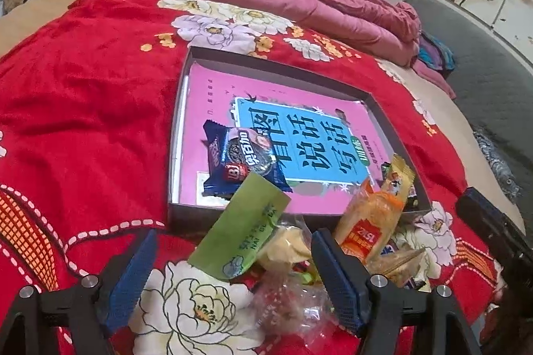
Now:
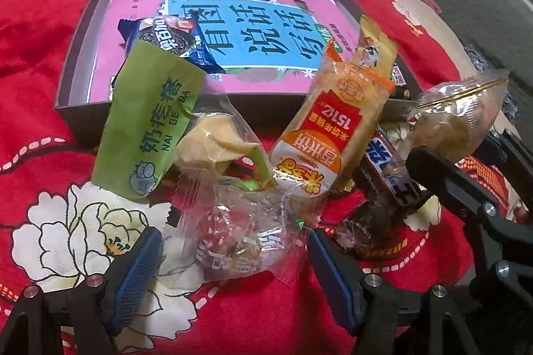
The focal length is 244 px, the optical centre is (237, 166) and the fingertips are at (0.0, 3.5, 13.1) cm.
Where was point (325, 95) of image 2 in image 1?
[361, 222]
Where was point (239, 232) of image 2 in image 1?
[293, 304]
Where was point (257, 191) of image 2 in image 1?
[310, 284]
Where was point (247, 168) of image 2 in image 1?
[306, 265]
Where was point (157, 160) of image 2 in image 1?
[246, 254]
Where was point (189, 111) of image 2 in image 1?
[274, 223]
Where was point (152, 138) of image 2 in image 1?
[247, 240]
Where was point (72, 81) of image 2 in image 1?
[174, 177]
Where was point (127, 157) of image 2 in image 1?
[224, 251]
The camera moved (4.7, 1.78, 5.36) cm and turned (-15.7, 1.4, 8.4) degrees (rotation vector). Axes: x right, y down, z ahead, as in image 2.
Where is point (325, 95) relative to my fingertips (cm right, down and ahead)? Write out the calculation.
Same point in image 1: (361, 222)
Lens distortion: too large to triangulate
Depth by eye ≈ 11.1 cm
Right of the camera ≈ 4.3 cm
Down from the camera ≈ -3.5 cm
From the fingertips = (right, down, depth) - fingertips = (4.3, -3.5, 11.1) - (0.0, 3.5, 13.1) = (4.3, -7.0, -2.0) cm
Between the fingers? no
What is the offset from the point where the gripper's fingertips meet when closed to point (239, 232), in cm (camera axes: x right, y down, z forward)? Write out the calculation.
Same point in image 1: (293, 304)
Lens distortion: too large to triangulate
Depth by eye ≈ 10.3 cm
Right of the camera = (x - centre x) × depth / focal length = (239 - 237) × 10.3 / 244 = 0.1 cm
Down from the camera = (y - centre y) × depth / focal length = (232 - 166) × 10.3 / 244 = 2.8 cm
From the fingertips = (right, down, depth) - fingertips = (0.1, 2.8, 10.3) - (0.0, 3.5, 13.1) = (0.1, -0.7, -2.8) cm
Between the fingers? maybe
